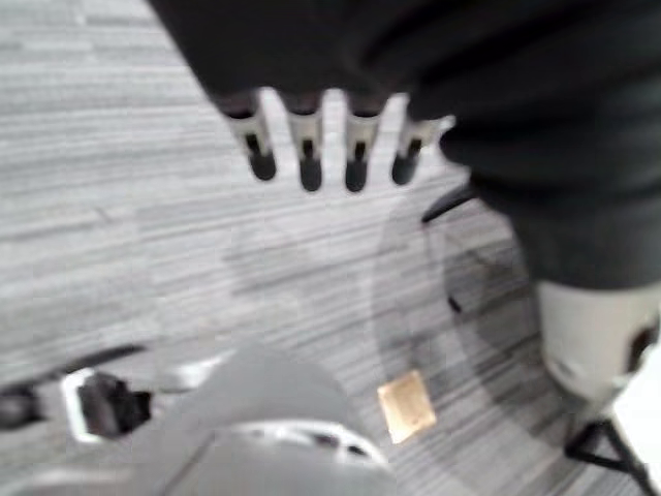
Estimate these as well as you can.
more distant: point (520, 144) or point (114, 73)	Point (114, 73)
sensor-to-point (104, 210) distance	52.2 centimeters
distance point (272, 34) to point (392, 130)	80.6 centimeters
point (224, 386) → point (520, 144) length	20.8 centimeters
